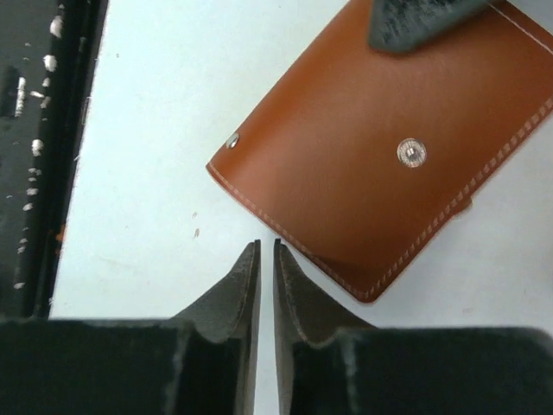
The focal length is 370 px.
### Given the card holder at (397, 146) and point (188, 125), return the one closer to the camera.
the card holder at (397, 146)

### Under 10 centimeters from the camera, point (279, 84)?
no

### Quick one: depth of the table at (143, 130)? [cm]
approximately 15.1 centimeters

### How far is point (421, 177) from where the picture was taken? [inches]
approximately 4.9 inches

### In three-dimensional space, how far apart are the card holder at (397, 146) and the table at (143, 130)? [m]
approximately 0.099 meters

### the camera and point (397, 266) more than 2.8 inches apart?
yes

